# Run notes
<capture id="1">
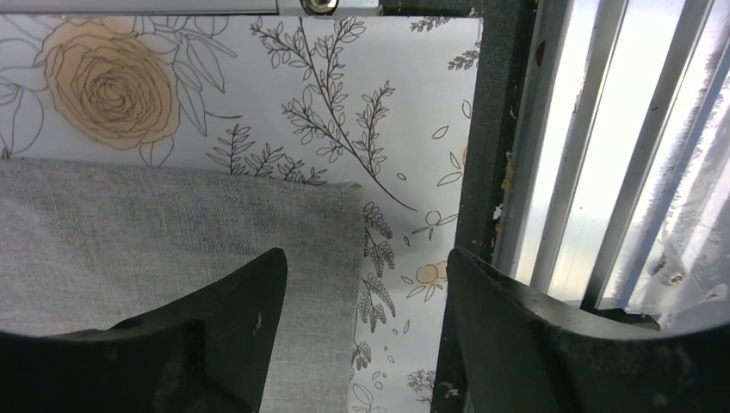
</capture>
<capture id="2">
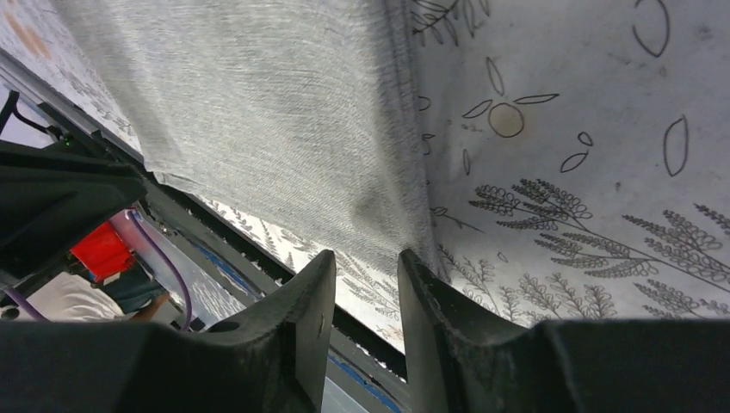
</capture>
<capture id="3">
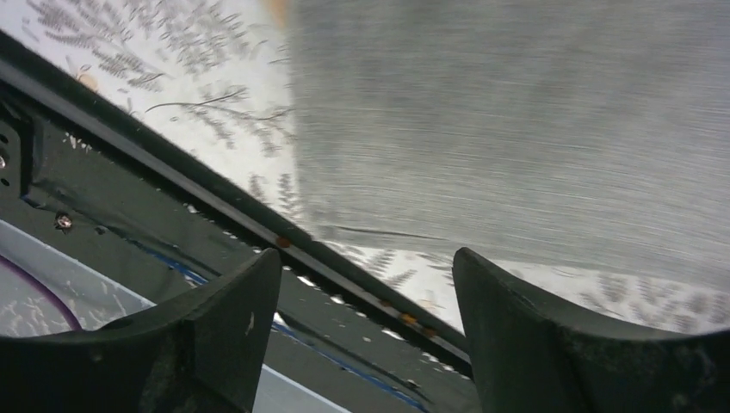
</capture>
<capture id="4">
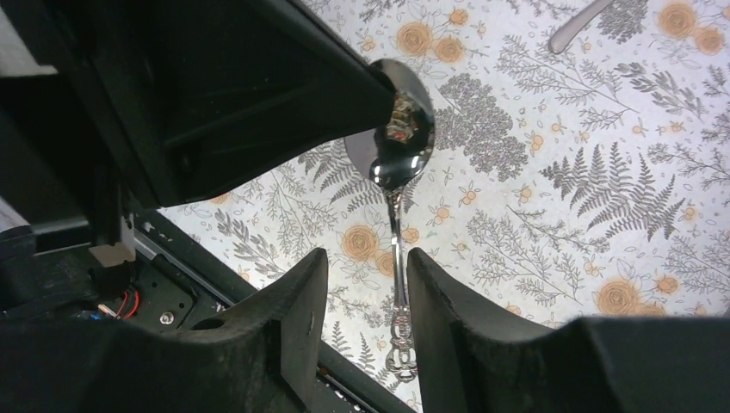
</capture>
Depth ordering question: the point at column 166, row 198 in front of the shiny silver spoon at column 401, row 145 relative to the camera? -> Yes.
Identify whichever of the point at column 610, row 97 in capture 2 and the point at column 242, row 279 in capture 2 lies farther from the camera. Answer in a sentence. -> The point at column 242, row 279 in capture 2, it's more distant.
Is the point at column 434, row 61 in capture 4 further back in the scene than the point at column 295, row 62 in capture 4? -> Yes.
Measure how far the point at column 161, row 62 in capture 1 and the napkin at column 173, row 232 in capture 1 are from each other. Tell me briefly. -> ~6.5 cm
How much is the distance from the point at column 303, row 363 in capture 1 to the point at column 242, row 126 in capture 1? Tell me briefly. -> About 12.3 cm.
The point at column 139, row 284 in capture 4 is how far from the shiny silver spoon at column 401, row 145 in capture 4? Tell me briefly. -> Somewhere around 41.0 cm.
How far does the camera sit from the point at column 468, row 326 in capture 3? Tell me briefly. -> 13.0 cm.
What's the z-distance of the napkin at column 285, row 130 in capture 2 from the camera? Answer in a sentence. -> It's 15.5 cm away.
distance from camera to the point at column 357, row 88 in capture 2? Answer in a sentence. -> Its depth is about 11.5 cm.
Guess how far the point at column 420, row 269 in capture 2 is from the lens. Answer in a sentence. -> Its depth is about 11.5 cm.
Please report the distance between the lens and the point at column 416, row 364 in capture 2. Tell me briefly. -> 9.1 cm or so.
